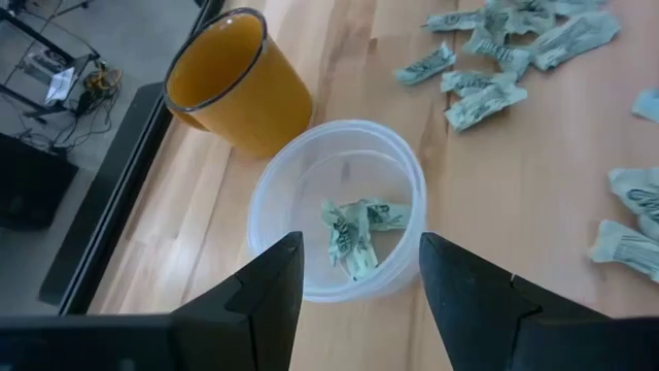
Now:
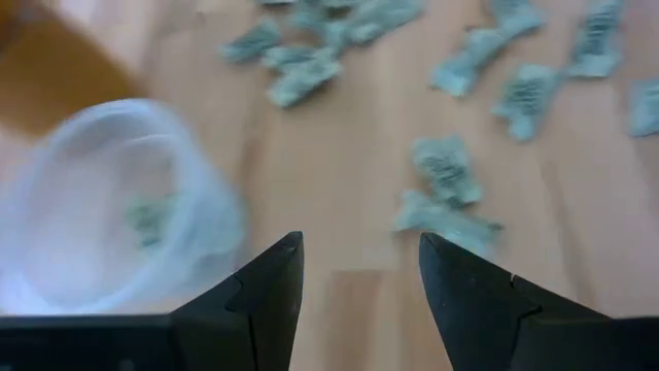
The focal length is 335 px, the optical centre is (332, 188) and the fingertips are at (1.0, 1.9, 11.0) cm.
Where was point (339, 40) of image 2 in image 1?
[520, 65]
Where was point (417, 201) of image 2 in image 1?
[622, 234]
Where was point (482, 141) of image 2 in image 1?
out of view
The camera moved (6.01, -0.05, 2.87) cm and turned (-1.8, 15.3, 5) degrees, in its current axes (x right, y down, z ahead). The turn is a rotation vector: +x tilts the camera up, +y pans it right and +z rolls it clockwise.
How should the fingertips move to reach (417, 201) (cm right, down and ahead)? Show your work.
Match in image 1: (622, 234)
Lens distortion: small
Without the rotation = (622, 234) rotated by (1.8, -15.3, -5) degrees = (494, 199)
Disparity in x = 494 - 417 = 77 px
Pixels from centre = 494 - 332 = 162 px
Depth = (focal length * move right - pixels from centre * move ahead) / disparity = (335 * 6.01 - 162 * 2.87) / 77 = (2013.35 - 464.94) / 77 = 1548.41 / 77 = 20.1 cm
Right of the camera = (x - centre x) * depth / focal length = (417 - 332) * 20.1 / 335 = 5.1 cm
Down from the camera = (y - centre y) * depth / focal length = (201 - 188) * 20.1 / 335 = 0.8 cm
From the fingertips = (right, down, depth) - fingertips = (5.1, 0.8, 20.1) - (1.0, 1.9, 11.0) = (4.1, -1.1, 9.1) cm
Is that point where the fingertips would close? no
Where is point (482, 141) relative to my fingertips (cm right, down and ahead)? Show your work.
Match in image 1: out of view, so can't triangulate
Estimated depth ~ 20.6 cm
Right of the camera = (x - centre x) * depth / focal length = (482 - 332) * 20.6 / 335 = 9.2 cm
Down from the camera = (y - centre y) * depth / focal length = (141 - 188) * 20.6 / 335 = -2.9 cm
From the fingertips = (right, down, depth) - fingertips = (9.2, -2.9, 20.6) - (1.0, 1.9, 11.0) = (8.2, -4.8, 9.6) cm
Is that point where the fingertips would close? no
